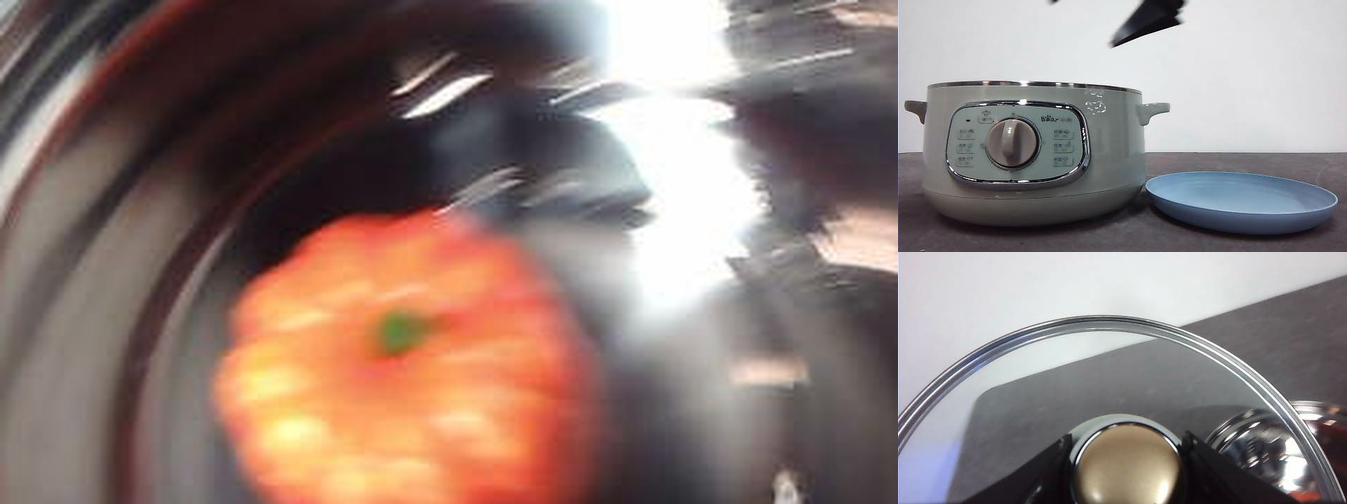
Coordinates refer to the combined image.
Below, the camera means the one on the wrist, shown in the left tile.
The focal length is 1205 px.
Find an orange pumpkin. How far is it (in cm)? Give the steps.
Pixel: (403, 387)
Opposite edges: (266, 500), (564, 309)
Span in the image = sqrt((564 - 266)^2 + (500 - 309)^2) = 354 px
Physical span ≈ 7.3 cm
Distance = focal length * physical span / span in the image = 1205 * 7.3 / 354 = 24.8 cm
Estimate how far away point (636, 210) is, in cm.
32.1
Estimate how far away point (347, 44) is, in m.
0.30
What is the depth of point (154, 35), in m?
0.28
